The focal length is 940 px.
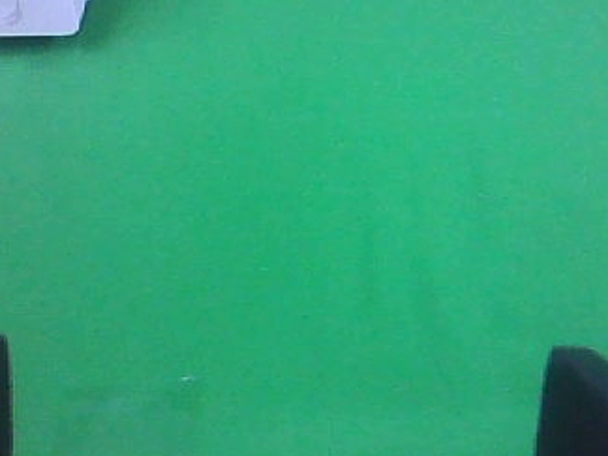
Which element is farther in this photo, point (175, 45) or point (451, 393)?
point (175, 45)

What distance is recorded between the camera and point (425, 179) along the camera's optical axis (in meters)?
0.467

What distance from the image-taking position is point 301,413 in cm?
39.1

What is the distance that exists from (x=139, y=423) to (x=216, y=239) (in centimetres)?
9.6

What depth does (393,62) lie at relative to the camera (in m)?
0.519

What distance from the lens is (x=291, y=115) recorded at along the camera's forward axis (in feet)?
1.621

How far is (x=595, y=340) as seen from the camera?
41.1 centimetres

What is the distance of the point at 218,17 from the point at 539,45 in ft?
0.606

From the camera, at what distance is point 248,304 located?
16.65 inches

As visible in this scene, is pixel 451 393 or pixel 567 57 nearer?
pixel 451 393

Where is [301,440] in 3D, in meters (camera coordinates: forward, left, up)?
(0.384, 0.001, -0.085)

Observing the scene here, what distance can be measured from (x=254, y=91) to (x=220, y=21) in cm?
6.3

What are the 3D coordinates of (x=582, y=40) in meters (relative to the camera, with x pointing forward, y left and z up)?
(0.530, -0.157, 0.106)

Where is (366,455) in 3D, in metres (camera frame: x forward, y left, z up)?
(0.380, -0.025, -0.089)

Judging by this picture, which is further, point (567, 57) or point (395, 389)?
point (567, 57)

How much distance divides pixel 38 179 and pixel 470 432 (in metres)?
0.241

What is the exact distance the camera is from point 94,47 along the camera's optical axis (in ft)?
1.731

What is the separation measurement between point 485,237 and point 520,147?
62mm

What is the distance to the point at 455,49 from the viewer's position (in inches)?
20.66

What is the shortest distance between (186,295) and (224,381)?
47 millimetres

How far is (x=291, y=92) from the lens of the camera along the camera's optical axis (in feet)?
1.656
